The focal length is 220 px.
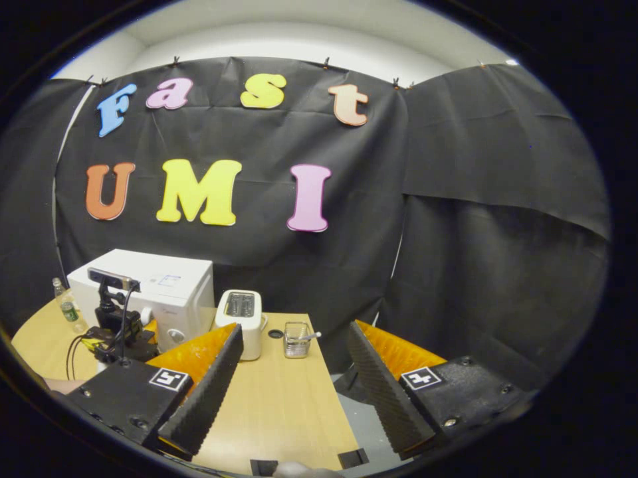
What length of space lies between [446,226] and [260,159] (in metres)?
0.77

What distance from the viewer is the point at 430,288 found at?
69.9 centimetres

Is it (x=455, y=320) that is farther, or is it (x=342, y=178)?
(x=342, y=178)

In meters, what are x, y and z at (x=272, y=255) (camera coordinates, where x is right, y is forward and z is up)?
(-0.186, 0.836, -0.078)

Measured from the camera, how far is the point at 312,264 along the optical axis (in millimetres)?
883

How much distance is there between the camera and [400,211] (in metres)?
0.91

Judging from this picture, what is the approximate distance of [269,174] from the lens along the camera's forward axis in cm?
79.1

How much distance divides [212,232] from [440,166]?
3.130ft

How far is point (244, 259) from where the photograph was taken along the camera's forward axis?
2.657 feet

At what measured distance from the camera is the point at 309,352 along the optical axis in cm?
58.4

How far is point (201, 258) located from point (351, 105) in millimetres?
1039

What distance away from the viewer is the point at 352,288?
3.095ft

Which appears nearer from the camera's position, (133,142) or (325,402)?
(325,402)

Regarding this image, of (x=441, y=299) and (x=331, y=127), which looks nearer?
(x=441, y=299)

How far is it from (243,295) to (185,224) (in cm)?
42.6

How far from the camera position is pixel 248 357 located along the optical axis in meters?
0.48

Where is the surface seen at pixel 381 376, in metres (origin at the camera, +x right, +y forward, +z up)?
(0.033, 0.077, -0.073)

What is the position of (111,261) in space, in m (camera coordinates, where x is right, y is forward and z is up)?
(-0.676, 0.436, -0.079)

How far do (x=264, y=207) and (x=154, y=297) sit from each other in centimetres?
55.9

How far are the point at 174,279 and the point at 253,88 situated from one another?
0.94 m

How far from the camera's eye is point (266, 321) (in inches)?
28.29
